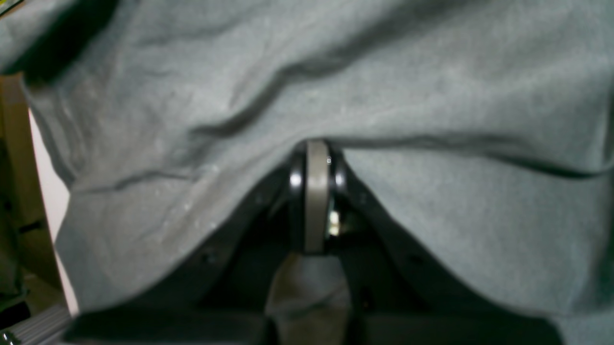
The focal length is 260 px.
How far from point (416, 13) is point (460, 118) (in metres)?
0.052

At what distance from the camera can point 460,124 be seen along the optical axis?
114mm

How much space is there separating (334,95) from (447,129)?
56 mm

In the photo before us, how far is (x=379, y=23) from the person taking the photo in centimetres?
12.0

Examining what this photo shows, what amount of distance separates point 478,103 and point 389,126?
3.9 centimetres

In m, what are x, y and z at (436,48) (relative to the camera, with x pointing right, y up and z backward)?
(0.058, 0.059, -0.120)

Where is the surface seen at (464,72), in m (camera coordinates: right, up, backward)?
(0.070, 0.047, -0.118)

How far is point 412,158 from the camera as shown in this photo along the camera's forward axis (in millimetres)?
125

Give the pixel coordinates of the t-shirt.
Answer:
(191, 120)

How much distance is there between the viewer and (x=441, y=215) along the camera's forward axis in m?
0.122

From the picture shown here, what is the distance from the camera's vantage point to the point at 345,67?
5.05 inches

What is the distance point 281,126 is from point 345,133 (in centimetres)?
3.5

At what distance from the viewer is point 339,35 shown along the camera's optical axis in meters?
0.122

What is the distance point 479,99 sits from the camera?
0.114m

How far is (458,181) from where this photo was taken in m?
0.121
